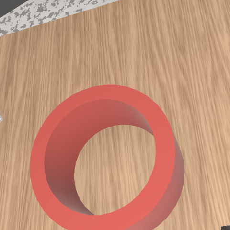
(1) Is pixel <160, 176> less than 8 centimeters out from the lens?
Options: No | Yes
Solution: No
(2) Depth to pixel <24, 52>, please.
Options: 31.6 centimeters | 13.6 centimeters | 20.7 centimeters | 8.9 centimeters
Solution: 31.6 centimeters
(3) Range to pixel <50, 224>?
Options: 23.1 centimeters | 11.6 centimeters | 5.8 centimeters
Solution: 23.1 centimeters
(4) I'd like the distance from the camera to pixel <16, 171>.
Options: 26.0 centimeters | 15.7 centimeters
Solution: 26.0 centimeters
